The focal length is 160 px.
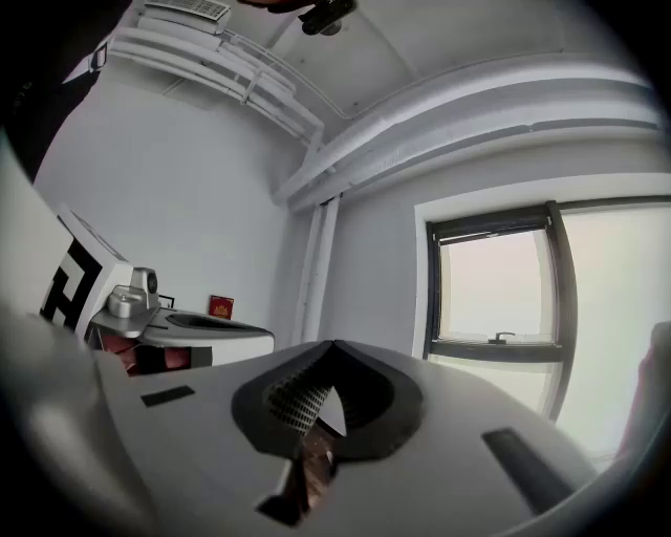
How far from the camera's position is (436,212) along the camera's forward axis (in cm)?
93.1

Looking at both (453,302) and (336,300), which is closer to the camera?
(453,302)

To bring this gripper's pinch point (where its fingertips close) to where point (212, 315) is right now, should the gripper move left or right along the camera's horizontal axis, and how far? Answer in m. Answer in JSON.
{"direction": "left", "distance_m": 0.903}

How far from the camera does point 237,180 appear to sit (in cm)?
115.7

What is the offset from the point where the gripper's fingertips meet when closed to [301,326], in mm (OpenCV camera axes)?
(-249, 401, 1012)

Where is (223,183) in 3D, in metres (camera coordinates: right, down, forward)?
(-0.936, -0.690, 1.075)

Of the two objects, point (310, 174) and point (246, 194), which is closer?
point (310, 174)

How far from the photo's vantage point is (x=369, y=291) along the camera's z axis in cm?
104.9

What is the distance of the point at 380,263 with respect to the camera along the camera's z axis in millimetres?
1039

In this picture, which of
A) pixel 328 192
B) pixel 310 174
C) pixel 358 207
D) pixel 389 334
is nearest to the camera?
pixel 389 334

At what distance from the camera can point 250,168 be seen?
1.23 meters

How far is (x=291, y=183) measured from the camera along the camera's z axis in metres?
1.17

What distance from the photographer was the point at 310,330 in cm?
104.0

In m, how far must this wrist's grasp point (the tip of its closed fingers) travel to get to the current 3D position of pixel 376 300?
0.94

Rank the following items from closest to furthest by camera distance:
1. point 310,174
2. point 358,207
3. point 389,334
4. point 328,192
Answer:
1. point 389,334
2. point 310,174
3. point 328,192
4. point 358,207

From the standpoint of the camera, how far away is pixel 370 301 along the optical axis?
3.352ft

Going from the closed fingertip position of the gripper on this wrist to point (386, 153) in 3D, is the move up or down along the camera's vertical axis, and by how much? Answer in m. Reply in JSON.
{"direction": "up", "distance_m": 0.696}

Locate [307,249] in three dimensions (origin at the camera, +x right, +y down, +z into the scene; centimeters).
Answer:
(-23.4, -13.6, 129.6)

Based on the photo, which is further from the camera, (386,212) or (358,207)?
(358,207)

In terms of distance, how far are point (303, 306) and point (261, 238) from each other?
706 millimetres

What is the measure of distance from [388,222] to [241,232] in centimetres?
116.1

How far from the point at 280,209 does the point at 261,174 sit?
1.273 ft

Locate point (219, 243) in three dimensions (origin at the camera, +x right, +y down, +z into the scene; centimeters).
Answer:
(-90.2, -16.8, 106.5)

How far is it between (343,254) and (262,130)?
158.1cm

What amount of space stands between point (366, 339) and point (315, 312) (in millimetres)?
392

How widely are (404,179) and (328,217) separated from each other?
636 millimetres

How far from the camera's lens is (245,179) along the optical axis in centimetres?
121.2
